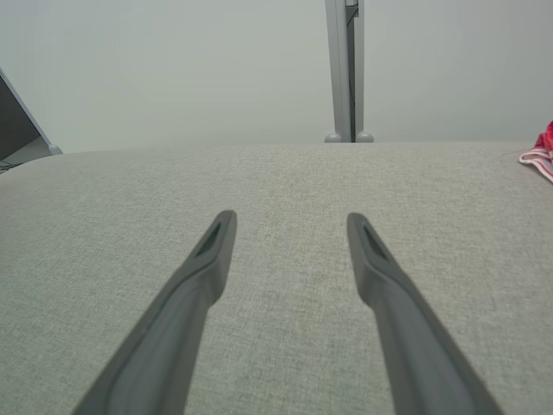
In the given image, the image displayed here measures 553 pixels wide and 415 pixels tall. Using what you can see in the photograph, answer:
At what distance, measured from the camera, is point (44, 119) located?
3.049 ft

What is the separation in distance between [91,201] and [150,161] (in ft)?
0.341

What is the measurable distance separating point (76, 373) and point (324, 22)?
59.1cm

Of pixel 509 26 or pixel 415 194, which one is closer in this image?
pixel 415 194

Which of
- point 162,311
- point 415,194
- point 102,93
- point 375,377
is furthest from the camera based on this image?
point 102,93

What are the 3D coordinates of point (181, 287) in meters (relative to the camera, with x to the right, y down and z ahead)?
(-0.024, 0.020, 0.073)

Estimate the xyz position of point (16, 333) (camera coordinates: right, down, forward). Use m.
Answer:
(-0.184, 0.090, 0.205)

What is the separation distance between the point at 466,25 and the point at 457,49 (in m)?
0.037

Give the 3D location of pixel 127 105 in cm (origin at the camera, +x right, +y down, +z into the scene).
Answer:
(-40.2, -27.6, 78.1)

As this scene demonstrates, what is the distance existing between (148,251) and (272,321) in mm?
130

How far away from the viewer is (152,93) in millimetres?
730

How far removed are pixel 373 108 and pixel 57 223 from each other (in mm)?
561

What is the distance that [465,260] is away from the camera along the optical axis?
0.176 metres

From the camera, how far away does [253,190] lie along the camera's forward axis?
0.947ft

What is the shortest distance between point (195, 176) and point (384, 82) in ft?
1.392

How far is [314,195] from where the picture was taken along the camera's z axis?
10.30 inches

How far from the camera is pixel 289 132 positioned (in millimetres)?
670

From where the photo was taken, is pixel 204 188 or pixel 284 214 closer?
pixel 284 214

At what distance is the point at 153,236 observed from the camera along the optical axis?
0.256 metres

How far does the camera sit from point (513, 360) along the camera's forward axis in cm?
12.9

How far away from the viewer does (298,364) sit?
0.149 m

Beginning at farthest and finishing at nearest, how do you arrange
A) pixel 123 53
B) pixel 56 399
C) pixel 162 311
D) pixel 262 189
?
pixel 123 53 > pixel 262 189 > pixel 56 399 > pixel 162 311

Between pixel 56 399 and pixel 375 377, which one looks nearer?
pixel 375 377
